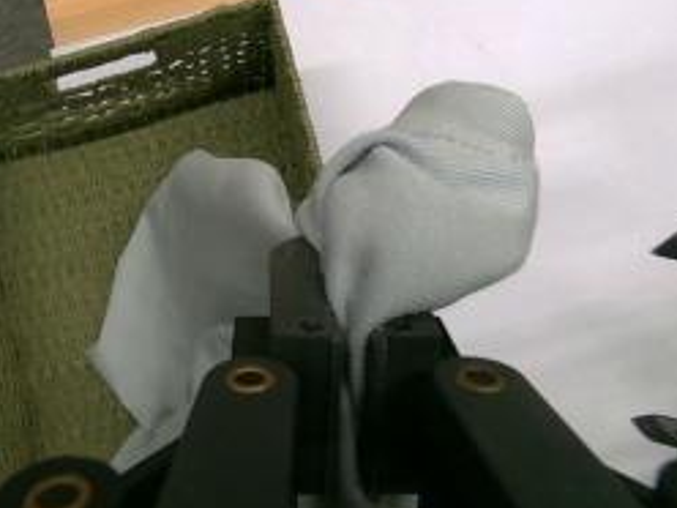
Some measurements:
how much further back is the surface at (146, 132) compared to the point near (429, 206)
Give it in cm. 37.3
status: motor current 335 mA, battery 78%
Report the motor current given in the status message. 335 mA
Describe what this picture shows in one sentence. A black gripper is pinching a light grey piece of fabric over a white surface, next to a green woven basket.
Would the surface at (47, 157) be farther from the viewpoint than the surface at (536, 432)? yep
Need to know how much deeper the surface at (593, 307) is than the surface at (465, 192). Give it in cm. 40.0
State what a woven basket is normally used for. It is normally used for storing or carrying things.
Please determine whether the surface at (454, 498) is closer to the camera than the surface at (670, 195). yep
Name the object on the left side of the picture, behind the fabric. It is a green woven basket with a handle opening in its side.
